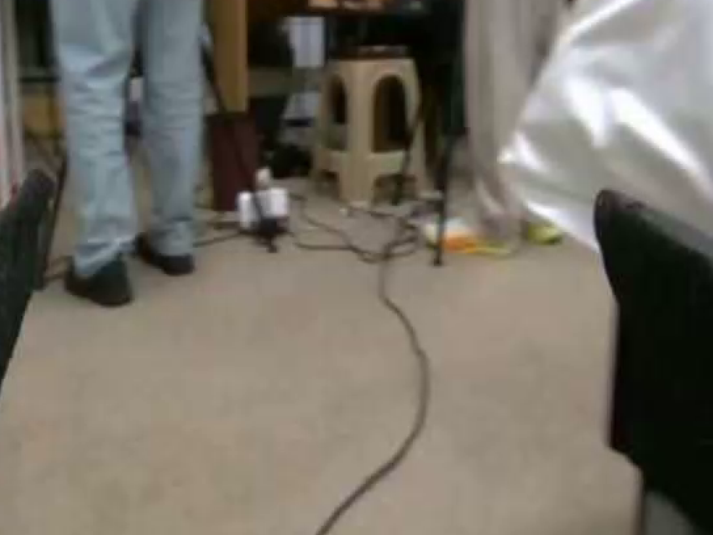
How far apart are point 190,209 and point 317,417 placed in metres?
0.81

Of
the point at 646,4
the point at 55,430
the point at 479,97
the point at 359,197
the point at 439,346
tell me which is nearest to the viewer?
the point at 646,4

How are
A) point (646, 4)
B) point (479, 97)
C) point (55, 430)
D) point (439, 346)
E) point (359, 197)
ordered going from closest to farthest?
point (646, 4), point (55, 430), point (439, 346), point (479, 97), point (359, 197)

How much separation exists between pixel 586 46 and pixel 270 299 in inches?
45.36

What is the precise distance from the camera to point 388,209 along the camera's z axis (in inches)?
95.56

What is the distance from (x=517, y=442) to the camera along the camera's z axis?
104.9 centimetres

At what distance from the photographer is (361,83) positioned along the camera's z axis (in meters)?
2.33

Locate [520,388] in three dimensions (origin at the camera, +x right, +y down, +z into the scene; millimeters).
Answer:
(292, 163, 1217)

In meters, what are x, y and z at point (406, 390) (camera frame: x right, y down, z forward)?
(0.086, 0.165, 1.192)

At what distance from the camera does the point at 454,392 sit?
1188 millimetres

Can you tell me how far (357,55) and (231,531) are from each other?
1.71m

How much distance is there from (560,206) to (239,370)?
0.84 meters

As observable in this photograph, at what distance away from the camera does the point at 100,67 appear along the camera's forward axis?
4.775 feet

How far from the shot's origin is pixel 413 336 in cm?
141.8

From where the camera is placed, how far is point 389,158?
2440mm

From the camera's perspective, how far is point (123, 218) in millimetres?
1519

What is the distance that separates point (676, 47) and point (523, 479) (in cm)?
61.9

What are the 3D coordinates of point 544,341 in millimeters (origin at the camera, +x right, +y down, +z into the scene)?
(385, 114, 1405)

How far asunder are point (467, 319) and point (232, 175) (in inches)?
42.94

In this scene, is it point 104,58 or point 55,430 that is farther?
point 104,58

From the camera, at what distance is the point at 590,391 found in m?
1.22

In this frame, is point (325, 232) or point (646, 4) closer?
point (646, 4)

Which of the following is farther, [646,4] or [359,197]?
[359,197]
